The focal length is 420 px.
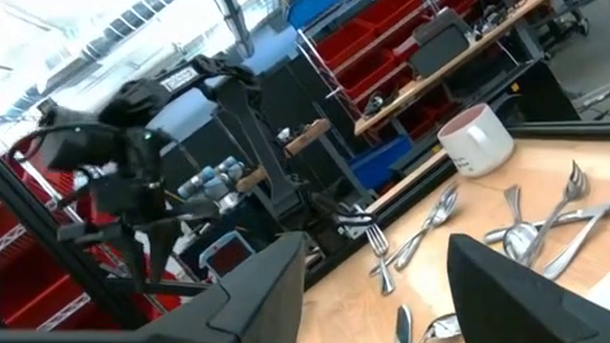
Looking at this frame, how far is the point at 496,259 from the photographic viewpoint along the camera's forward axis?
0.084m

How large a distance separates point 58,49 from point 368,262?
174.56 inches

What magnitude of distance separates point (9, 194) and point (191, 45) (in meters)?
4.099

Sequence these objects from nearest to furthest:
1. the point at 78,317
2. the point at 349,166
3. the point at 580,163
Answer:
the point at 580,163
the point at 78,317
the point at 349,166

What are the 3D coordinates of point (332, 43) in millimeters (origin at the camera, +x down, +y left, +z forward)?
(-1220, -267, 4002)

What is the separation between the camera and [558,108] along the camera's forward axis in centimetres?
265.5

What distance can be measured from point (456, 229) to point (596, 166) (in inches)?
7.45

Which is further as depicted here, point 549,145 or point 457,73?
point 457,73

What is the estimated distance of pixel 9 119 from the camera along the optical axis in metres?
4.079

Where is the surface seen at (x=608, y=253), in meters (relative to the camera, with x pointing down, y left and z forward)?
(0.071, -0.262, 0.340)

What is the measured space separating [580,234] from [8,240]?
190.0 centimetres

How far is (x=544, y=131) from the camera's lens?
2.013 feet

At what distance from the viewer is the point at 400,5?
158.43 inches

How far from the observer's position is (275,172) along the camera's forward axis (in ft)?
2.456

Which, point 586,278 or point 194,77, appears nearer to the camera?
point 586,278

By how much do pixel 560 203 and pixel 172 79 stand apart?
559 millimetres

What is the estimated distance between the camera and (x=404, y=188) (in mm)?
820

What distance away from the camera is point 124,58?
4.445 metres

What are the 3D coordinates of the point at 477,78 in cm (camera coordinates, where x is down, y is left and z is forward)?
(-81.5, -150.8, 356.0)

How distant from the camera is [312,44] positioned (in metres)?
4.003

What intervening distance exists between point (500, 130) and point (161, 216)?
1.697 feet

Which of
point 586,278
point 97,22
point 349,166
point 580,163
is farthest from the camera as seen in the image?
point 97,22

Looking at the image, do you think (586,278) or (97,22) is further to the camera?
(97,22)
